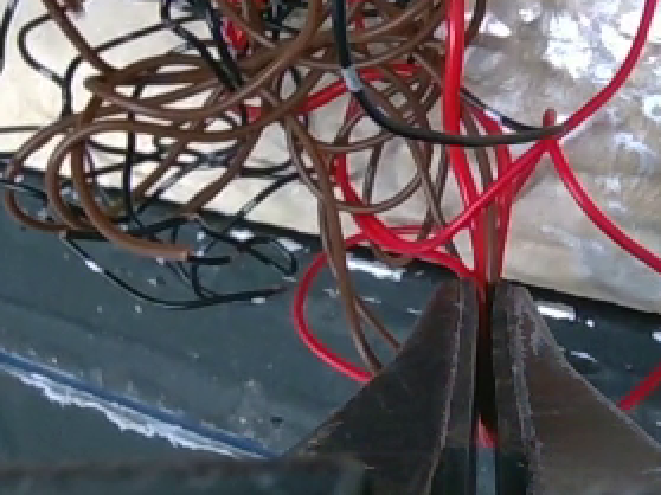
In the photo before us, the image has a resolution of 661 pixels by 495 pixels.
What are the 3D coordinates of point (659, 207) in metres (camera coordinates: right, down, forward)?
(0.062, -0.007, 0.168)

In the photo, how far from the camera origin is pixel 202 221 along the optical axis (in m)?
0.240

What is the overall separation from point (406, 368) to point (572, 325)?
88 millimetres

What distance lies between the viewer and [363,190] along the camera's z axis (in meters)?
0.203

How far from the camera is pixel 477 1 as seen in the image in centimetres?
17.0

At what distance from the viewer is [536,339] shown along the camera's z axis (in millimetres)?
115

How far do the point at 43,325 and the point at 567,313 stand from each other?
0.167m

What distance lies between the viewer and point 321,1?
0.551 feet

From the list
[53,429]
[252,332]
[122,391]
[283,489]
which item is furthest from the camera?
[53,429]

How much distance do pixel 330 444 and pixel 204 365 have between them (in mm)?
174

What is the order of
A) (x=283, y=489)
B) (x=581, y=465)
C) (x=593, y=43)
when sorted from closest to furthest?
(x=283, y=489), (x=581, y=465), (x=593, y=43)

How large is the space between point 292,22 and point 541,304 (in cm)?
7.7

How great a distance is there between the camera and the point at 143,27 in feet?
0.751

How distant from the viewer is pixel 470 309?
0.130 metres

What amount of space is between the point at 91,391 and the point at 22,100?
0.277 ft

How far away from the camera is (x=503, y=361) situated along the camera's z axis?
0.107m

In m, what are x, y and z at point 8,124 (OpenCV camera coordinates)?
(-0.087, -0.034, 0.273)

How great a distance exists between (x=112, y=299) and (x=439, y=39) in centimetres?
13.8

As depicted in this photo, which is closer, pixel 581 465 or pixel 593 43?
pixel 581 465

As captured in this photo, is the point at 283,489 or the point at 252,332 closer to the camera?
the point at 283,489

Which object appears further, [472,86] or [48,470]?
[472,86]

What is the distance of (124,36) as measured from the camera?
233mm

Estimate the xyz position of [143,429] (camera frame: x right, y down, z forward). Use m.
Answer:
(-0.050, 0.050, 0.272)
